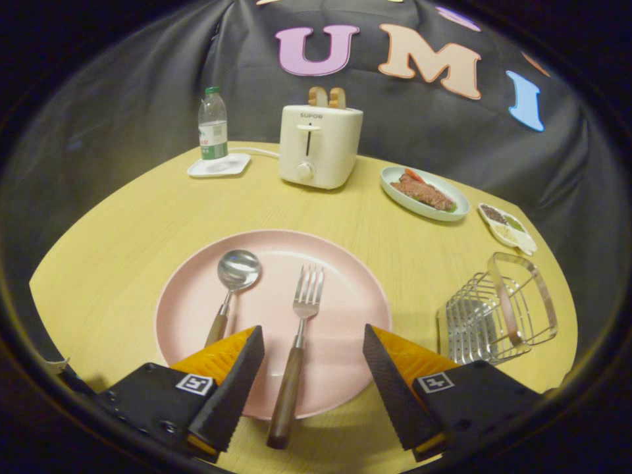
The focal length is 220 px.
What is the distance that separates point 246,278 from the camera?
210mm

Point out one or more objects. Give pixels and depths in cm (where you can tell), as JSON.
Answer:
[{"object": "cream toaster", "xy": [319, 146], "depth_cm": 32.7}, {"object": "pale wooden table", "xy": [110, 251]}, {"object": "wire cutlery holder", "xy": [495, 316]}, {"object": "fork", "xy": [299, 342], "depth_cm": 15.8}, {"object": "round pink plate", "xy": [347, 309], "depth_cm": 19.6}, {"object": "spoon", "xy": [233, 285], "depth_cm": 20.1}]

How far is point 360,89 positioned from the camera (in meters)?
0.52

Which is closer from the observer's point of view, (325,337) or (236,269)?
(325,337)

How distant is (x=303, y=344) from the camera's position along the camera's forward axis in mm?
166

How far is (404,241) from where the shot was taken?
299 mm

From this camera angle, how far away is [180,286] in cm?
17.7

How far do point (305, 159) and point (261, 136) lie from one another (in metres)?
0.50

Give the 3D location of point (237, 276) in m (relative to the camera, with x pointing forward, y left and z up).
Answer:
(0.208, 0.081, -0.045)

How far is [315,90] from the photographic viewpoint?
1.086 ft

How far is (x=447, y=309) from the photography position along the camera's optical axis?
0.610ft

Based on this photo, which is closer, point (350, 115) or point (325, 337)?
point (325, 337)

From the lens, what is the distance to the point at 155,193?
0.36 m

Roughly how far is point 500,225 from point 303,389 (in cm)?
49.0

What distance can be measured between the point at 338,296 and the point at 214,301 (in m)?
0.12

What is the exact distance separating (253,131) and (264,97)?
164 mm

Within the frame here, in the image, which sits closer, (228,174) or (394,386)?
(394,386)

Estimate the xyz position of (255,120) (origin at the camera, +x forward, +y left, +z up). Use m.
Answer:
(0.677, 0.229, 0.503)
